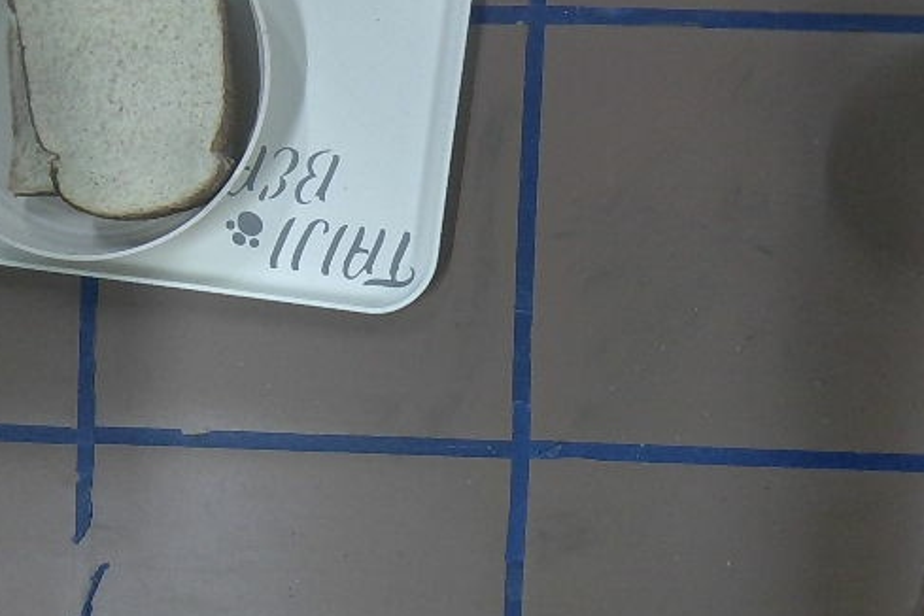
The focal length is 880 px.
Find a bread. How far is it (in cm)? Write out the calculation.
Position in the image: (123, 29)
Opposite edges: (27, 86), (231, 72)
Size in the image = sqrt((231 - 27)^2 + (86 - 72)^2) = 204 px
Actual size ≈ 10.6 cm
Distance from the camera = focal length * actual size / size in the image = 880 * 10.6 / 204 = 45.7 cm
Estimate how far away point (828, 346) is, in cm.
48.3
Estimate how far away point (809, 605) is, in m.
0.489
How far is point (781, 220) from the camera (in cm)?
48.1
